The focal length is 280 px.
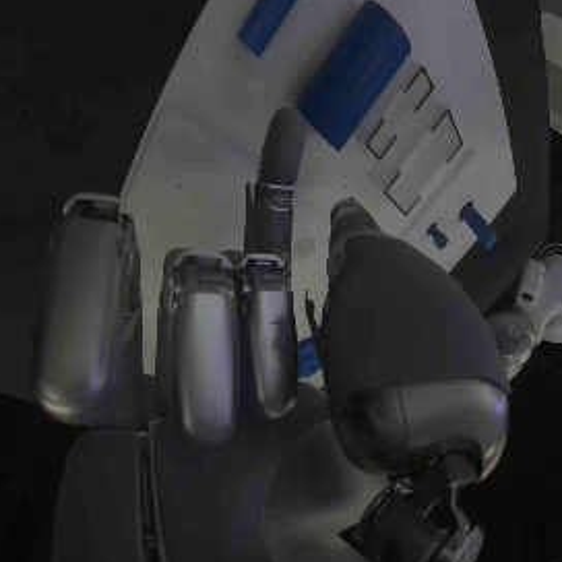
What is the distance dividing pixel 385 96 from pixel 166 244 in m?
0.16

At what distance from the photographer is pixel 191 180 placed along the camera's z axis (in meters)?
0.15

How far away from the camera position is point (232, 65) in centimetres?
11.9

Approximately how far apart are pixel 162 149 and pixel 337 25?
0.11m

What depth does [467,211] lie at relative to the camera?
247 millimetres

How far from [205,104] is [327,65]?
0.212 feet

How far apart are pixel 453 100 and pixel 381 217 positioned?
0.328 feet

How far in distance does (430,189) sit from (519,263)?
48.3cm

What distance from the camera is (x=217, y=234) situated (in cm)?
17.6

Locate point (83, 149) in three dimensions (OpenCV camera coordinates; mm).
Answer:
(-108, -53, 122)

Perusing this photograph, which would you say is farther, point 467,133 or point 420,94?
point 467,133

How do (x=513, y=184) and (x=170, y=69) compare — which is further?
(x=513, y=184)

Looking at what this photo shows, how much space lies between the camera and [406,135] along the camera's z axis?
0.17 meters

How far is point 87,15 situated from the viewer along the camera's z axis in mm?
85

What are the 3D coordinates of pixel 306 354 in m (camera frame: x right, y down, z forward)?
(0.029, 0.067, 0.313)

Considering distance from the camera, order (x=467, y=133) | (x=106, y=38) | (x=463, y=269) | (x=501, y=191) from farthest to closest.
(x=463, y=269), (x=501, y=191), (x=467, y=133), (x=106, y=38)

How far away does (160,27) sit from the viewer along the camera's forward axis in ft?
0.33

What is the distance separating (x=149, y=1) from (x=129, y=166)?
71 millimetres

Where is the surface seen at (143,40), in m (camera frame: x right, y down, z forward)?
(-0.067, -0.088, 0.101)

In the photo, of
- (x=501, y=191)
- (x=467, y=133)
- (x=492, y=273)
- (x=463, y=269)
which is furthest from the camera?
(x=492, y=273)

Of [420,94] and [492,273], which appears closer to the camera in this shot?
[420,94]

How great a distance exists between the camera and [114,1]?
0.09m

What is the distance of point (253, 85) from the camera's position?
0.424 ft
